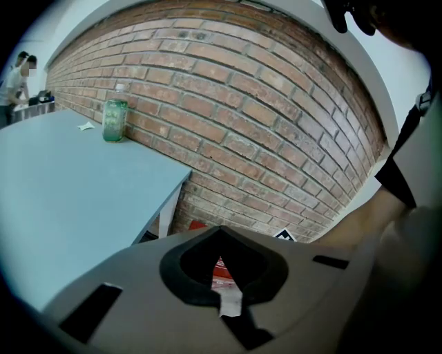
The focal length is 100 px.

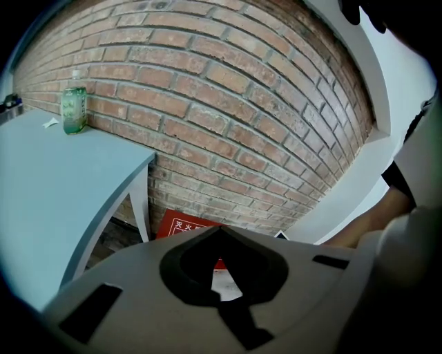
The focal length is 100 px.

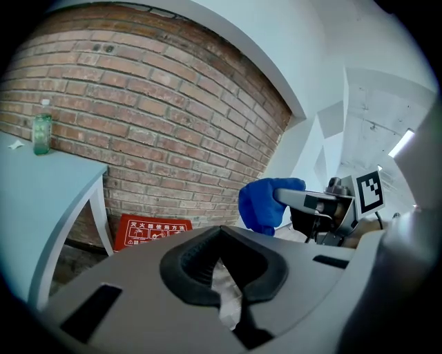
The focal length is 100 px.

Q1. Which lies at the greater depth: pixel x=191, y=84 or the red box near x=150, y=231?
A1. the red box near x=150, y=231

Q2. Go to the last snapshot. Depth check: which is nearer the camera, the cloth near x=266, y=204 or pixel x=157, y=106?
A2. the cloth near x=266, y=204

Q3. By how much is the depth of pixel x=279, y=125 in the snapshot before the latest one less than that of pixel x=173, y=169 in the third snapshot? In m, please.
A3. 0.182 m

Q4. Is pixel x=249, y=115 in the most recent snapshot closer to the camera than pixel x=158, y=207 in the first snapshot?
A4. no

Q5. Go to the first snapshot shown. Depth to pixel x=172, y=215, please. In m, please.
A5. 0.457 m

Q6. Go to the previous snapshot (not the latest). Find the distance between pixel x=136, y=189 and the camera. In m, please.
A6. 0.294 m

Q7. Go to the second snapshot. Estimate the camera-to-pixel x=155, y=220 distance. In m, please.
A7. 0.535 m

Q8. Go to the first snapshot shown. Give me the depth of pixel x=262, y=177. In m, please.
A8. 0.377 m

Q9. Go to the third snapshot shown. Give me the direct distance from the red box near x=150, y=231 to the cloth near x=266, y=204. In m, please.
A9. 0.496 m

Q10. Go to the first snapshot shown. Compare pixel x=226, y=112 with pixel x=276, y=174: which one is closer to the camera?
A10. pixel x=226, y=112

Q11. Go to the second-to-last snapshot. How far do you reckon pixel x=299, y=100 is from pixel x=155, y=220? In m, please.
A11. 0.857 m

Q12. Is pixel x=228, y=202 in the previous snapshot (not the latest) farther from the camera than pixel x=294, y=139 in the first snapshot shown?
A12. yes

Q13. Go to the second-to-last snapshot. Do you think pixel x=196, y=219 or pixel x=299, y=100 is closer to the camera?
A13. pixel x=299, y=100

